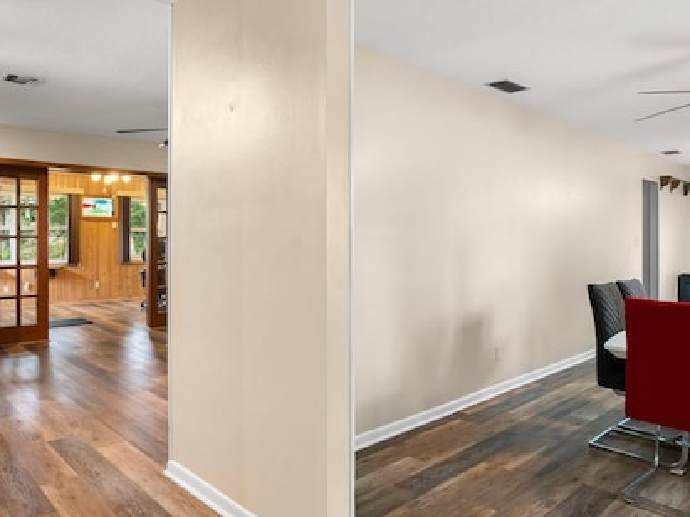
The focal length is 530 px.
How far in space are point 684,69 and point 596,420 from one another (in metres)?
2.64

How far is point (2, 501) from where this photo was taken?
258 centimetres

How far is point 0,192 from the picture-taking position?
20.0ft

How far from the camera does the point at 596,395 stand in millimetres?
4563

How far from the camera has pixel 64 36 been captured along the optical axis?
134 inches

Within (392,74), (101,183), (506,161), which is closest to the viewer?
(392,74)

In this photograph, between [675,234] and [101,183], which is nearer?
[675,234]

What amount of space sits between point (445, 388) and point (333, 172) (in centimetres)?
259

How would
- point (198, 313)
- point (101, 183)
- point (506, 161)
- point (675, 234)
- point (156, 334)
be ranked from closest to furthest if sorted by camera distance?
point (198, 313) < point (506, 161) < point (156, 334) < point (675, 234) < point (101, 183)

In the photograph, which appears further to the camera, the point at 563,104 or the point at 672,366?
the point at 563,104

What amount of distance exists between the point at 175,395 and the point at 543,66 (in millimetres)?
3274

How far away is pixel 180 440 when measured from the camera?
9.17ft

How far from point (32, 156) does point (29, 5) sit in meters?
3.72

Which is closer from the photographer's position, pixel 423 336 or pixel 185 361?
pixel 185 361

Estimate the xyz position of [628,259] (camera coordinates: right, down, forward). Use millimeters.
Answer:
(3540, 8, 6797)

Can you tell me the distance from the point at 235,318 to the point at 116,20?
82.1 inches

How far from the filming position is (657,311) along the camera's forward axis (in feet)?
9.00

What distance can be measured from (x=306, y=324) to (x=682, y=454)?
256 centimetres

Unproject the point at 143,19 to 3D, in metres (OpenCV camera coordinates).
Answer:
(-1.22, -1.45, 3.17)

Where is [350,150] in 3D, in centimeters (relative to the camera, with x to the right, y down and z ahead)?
(2, -41, 202)

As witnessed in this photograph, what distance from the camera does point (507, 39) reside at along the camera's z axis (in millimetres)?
3351

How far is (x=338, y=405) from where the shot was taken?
201 centimetres

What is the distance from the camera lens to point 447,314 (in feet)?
13.4
